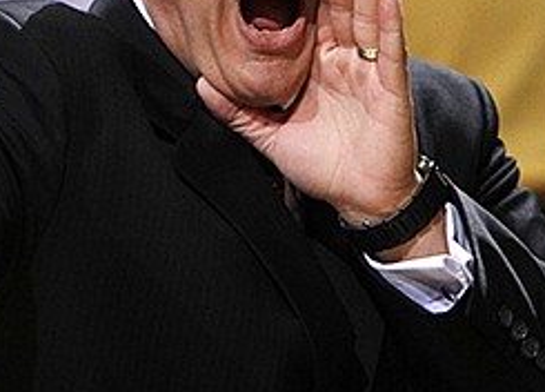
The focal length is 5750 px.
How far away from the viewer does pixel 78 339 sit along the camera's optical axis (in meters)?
5.25

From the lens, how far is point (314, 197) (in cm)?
544

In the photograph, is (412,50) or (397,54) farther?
(412,50)

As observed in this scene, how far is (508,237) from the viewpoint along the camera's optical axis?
18.0ft

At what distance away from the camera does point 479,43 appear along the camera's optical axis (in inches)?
434

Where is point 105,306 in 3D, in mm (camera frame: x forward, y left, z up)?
(5270, 153, -101)

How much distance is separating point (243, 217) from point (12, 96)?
0.25 metres

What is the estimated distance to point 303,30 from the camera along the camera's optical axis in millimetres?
5536

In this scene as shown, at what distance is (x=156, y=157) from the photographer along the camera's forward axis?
17.7ft

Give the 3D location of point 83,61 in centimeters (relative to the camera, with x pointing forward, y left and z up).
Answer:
(544, 18, 13)

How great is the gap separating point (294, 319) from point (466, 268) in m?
0.17

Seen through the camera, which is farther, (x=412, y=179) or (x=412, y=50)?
(x=412, y=50)

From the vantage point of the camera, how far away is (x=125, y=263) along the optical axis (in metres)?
5.30

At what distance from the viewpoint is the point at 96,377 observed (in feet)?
17.2

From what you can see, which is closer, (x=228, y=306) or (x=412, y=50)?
(x=228, y=306)

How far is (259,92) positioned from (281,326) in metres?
0.29

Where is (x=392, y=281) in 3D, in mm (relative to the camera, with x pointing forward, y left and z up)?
(5324, -111, -79)

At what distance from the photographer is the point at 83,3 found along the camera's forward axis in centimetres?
1132

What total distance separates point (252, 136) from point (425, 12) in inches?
212

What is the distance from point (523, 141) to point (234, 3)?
5.69 metres

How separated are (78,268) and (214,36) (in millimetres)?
383
